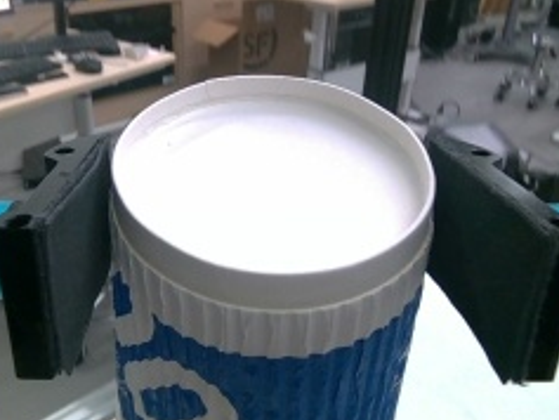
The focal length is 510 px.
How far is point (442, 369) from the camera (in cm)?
57.9
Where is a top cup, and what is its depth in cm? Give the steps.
Pixel: (274, 237)
Edge pixels: (112, 261), (425, 261)
Span in the image = 425 − 112 = 313 px
Physical span ≈ 5.3 cm
Distance = focal length × physical span / span in the image = 510 × 5.3 / 313 = 8.6 cm
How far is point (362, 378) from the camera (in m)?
0.083
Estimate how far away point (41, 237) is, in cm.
7.1
